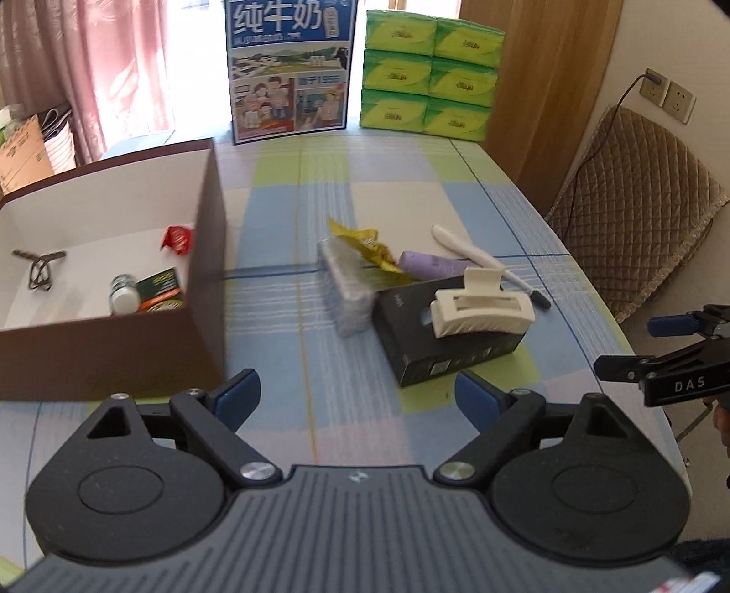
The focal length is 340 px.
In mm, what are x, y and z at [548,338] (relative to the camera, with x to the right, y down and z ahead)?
(208, 53, 331)

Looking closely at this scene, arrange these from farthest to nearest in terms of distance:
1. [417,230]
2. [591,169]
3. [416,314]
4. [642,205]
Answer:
[591,169], [642,205], [417,230], [416,314]

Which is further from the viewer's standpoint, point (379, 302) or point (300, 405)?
point (379, 302)

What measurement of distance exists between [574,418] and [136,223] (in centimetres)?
47.4

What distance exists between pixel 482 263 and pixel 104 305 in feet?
1.463

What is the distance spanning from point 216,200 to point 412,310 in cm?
23.2

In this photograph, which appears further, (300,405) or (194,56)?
(194,56)

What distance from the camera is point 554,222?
2.947 feet

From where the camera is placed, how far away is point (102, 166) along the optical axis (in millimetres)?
297

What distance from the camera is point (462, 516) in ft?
0.153

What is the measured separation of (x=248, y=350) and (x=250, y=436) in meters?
0.083

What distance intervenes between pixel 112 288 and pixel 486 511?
0.372 m

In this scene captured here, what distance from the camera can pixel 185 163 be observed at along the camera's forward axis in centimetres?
33.5

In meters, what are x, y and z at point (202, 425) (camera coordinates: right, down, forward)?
(-0.039, 0.034, 0.074)

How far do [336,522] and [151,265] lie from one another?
392mm

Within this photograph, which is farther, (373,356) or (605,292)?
(605,292)

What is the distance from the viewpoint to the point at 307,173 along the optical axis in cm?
49.8

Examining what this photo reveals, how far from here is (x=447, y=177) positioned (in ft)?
1.737

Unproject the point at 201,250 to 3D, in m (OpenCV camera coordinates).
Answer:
(-0.120, -0.030, 0.237)

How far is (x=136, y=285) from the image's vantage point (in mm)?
308

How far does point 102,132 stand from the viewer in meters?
1.092

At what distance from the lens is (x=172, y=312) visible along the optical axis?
177 mm

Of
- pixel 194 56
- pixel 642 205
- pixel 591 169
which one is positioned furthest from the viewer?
pixel 194 56
